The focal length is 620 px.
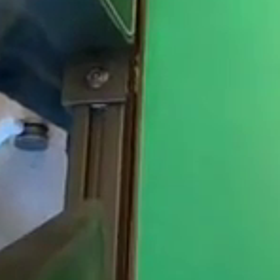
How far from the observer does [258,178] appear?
0.204 m

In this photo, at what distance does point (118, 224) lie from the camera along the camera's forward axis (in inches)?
8.06

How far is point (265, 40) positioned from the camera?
22.0 cm

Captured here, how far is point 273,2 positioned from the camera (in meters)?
0.225

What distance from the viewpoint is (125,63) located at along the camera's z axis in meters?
0.219

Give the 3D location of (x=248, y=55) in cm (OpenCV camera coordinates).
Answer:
(4.0, -3.1, 22.0)

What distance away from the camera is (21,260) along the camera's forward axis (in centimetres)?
7.9

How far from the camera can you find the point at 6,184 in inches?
42.33

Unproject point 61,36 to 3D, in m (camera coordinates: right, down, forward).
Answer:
(-0.026, -0.035, 0.209)

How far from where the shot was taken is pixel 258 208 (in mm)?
201

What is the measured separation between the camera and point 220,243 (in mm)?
200

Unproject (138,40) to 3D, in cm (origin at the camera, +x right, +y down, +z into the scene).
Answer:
(0.0, -3.7, 22.6)
